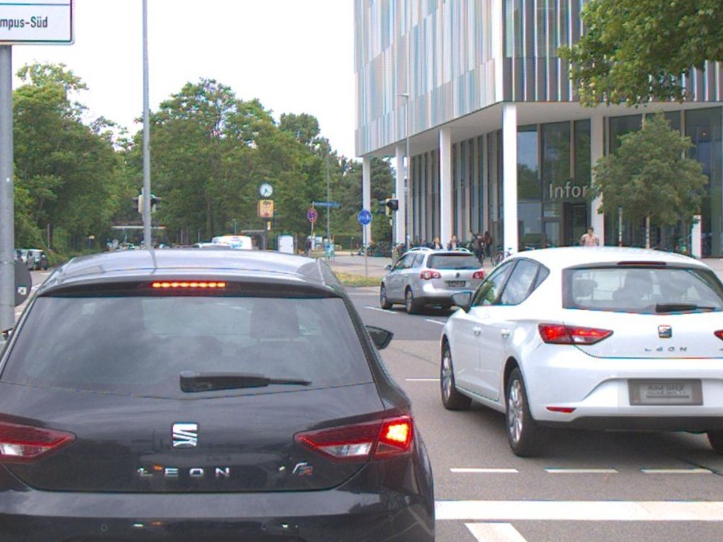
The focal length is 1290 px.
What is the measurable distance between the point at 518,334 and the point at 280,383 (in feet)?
18.6

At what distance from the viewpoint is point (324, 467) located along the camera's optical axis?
4.08 meters

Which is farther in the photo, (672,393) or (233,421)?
(672,393)

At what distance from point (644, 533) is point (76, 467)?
4.52 meters

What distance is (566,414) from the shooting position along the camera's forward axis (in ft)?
27.6

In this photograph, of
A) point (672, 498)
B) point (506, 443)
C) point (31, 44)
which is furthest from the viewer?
point (31, 44)

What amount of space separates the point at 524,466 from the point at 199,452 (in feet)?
17.3

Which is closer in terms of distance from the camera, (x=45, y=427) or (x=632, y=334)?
(x=45, y=427)

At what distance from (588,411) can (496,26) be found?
60023mm

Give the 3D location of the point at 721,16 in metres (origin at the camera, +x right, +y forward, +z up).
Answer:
(5.77, 21.20, 3.91)

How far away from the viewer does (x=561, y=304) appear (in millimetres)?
8946

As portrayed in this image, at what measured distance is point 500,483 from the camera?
8.37m

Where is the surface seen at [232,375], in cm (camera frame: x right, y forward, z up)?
(-41, 407, -31)

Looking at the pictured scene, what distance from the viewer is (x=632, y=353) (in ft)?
27.2

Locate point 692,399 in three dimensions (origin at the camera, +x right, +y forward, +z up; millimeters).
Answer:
(2075, 8362, -770)

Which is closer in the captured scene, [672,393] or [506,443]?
[672,393]

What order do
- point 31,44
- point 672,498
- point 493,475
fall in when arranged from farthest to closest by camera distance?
point 31,44 → point 493,475 → point 672,498

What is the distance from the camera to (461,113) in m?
74.0

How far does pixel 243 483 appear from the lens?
4.03m

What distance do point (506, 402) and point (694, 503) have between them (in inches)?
91.7

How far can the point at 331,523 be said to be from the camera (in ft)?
13.4

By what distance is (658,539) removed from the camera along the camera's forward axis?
22.3 ft

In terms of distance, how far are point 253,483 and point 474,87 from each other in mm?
68015
